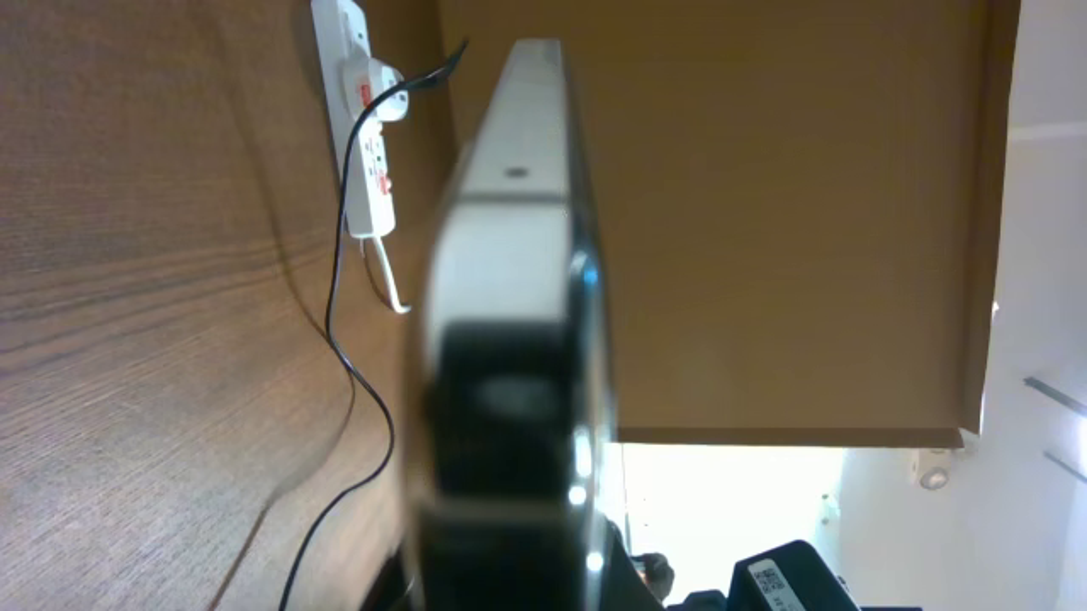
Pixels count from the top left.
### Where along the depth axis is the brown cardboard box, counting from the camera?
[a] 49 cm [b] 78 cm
[b]

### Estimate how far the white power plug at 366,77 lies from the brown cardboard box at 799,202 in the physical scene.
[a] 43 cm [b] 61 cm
[b]

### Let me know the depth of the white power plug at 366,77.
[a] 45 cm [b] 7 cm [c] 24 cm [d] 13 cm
[a]

